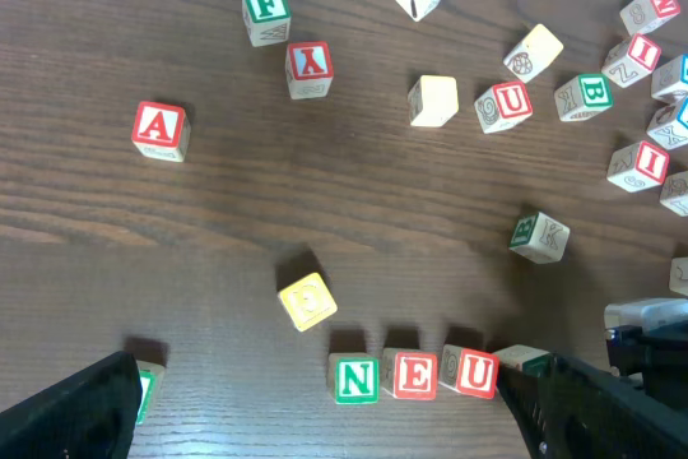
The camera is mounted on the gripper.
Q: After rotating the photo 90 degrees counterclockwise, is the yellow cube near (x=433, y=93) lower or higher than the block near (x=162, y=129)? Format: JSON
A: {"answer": "higher"}
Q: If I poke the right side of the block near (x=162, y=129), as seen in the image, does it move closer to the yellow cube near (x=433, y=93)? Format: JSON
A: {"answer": "no"}
